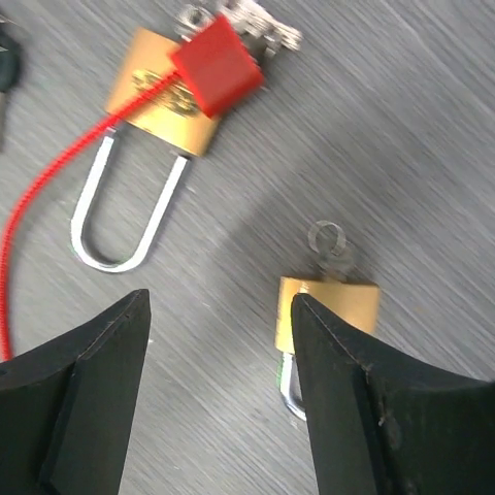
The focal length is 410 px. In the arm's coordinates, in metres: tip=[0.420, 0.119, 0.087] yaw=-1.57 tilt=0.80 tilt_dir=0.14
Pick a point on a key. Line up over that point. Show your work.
Key: pixel (0, 59)
Where the gripper would land: (239, 273)
Gap right in the image ≈ -0.130 m
Gap up in the image ≈ 0.116 m
Image right, in the arm's axes = (cos(yaw), sin(yaw)) = (cos(-1.57), sin(-1.57)) = (0.001, -1.000)
Image up, in the arm's axes = (-sin(yaw), cos(yaw)) = (1.000, 0.001)
Move = gap right * image right + gap up * image up = -0.130 * (0.001, -1.000) + 0.116 * (1.000, 0.001) = (0.116, 0.130) m
New position = tip + move = (0.420, 0.119) + (0.116, 0.130) = (0.536, 0.249) m
Length of the move = sqrt(0.116^2 + 0.130^2) = 0.174 m
Lined up to begin with (within 0.02 m)? 0.174 >= 0.02, so no
